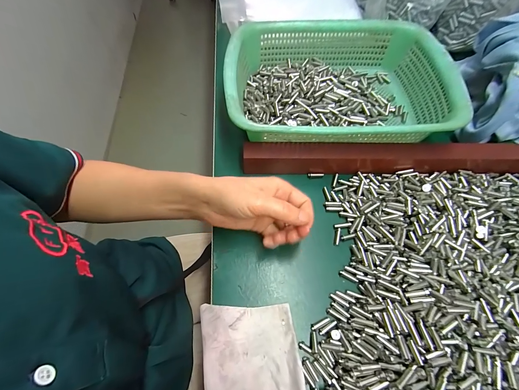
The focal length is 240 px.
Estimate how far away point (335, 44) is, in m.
0.313
